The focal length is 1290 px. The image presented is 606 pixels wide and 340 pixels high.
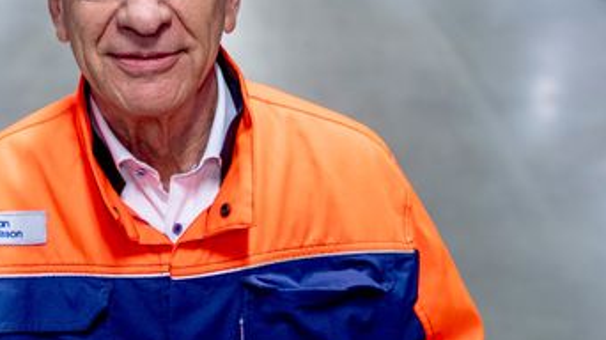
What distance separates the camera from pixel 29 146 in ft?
6.80

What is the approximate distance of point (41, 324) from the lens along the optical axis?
6.32 ft

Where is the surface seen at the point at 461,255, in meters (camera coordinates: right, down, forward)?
(0.71, 0.39, 5.96)

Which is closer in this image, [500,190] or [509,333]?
[509,333]

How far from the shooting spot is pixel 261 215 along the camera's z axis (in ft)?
6.67

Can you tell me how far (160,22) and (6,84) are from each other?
6.42 meters

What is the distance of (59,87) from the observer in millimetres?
8075

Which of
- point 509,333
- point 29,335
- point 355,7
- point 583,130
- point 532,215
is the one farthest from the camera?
point 355,7

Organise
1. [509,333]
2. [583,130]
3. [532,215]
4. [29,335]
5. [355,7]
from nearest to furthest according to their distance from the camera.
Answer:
[29,335]
[509,333]
[532,215]
[583,130]
[355,7]

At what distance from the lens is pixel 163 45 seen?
193cm

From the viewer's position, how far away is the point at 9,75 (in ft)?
27.1

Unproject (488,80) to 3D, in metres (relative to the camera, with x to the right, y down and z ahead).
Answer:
(1.17, -0.57, 8.38)

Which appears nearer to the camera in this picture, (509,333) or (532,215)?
(509,333)

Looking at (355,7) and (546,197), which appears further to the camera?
(355,7)

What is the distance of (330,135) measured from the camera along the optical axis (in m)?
2.18

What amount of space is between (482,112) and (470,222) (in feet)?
5.37

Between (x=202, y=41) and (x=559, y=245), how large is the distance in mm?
4362

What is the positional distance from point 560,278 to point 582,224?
64 centimetres

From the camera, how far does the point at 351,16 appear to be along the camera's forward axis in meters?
9.76

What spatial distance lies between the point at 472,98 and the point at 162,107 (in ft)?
20.3

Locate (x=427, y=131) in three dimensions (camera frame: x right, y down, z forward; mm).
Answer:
(700, -216, 7431)

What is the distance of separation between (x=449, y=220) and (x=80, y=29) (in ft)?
14.8

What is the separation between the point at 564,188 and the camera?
6742mm
